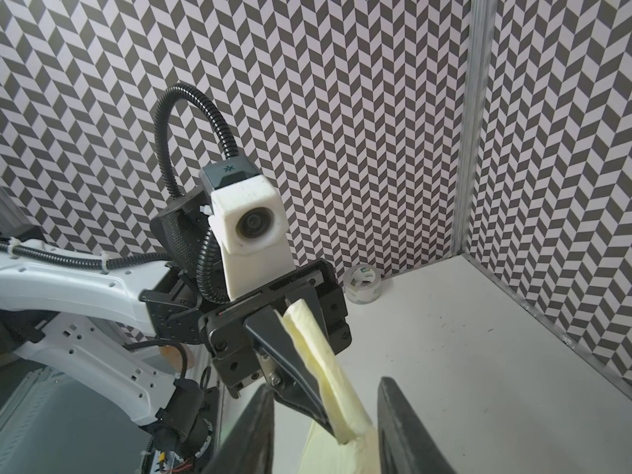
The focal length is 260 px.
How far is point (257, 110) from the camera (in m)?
0.548
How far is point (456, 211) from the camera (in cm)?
76.2
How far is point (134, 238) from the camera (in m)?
0.622
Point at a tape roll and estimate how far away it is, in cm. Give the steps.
Location: (362, 282)
Opposite edges: (362, 264), (362, 303)
Span in the image = 303 − 264 = 39 px
Physical span ≈ 10.4 cm
Distance = focal length × physical span / span in the image = 260 × 10.4 / 39 = 69.3 cm
